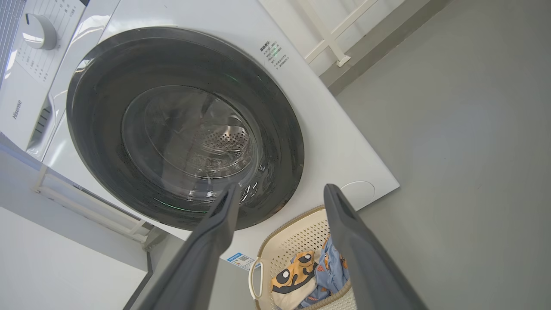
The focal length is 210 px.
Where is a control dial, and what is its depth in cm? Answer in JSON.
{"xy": [38, 31], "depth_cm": 32.3}
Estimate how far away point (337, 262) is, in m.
0.45
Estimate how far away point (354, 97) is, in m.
1.03
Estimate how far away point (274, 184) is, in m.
0.47
